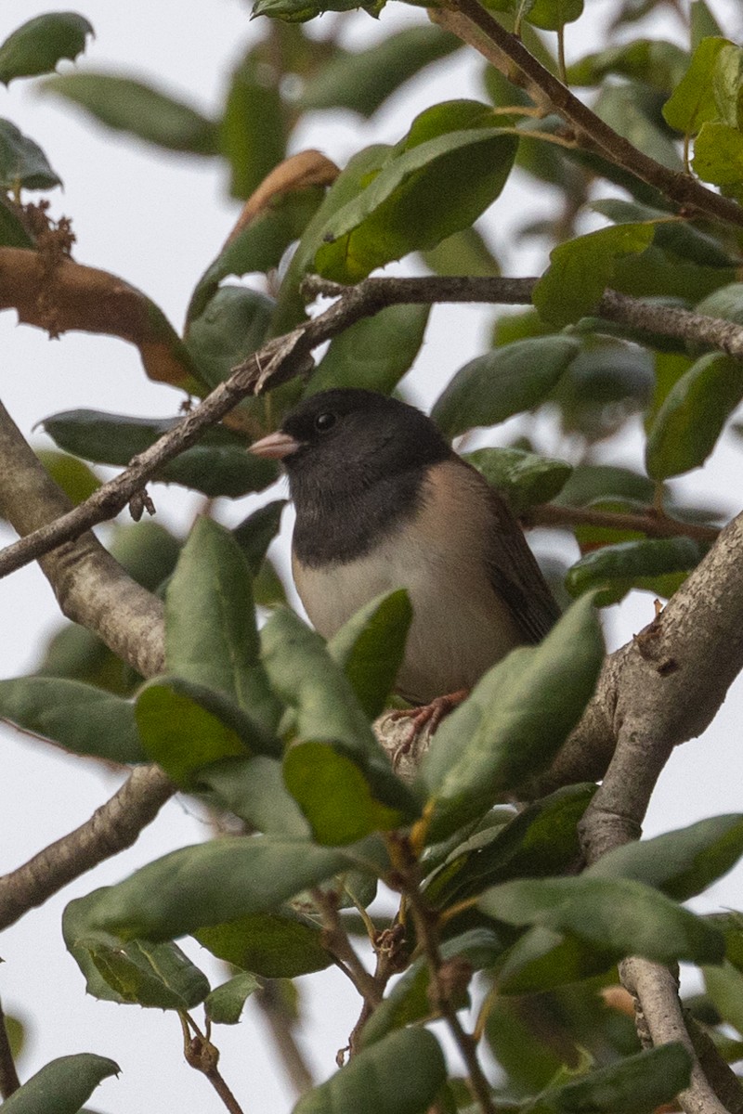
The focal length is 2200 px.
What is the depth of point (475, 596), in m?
0.525
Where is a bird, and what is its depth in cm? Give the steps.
Position in the image: (407, 541)
Opposite edges: (303, 401), (493, 662)
Apparent size = √((493 - 303)² + (662 - 401)²) = 323 px
Actual size ≈ 7.8 cm
Distance = focal length · actual size / apparent size = 2200 · 7.8 / 323 = 53.1 cm
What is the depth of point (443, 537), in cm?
52.2
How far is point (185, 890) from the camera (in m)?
0.306
